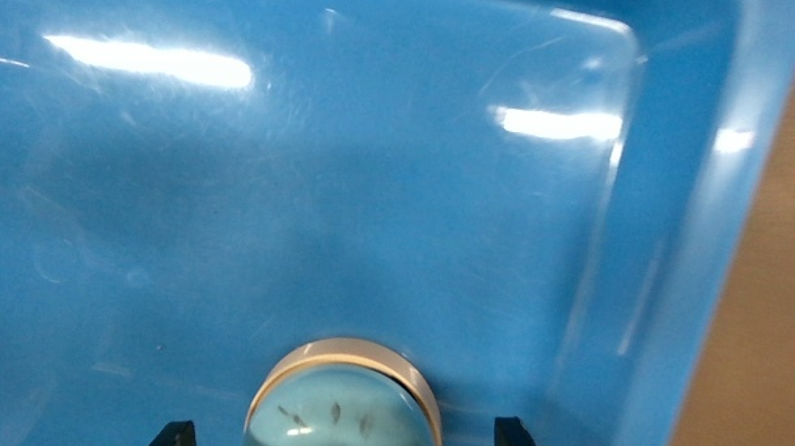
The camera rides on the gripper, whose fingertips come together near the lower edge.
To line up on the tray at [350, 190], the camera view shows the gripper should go up.
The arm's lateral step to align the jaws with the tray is two millimetres right.
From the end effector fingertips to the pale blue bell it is twenty-six millimetres.
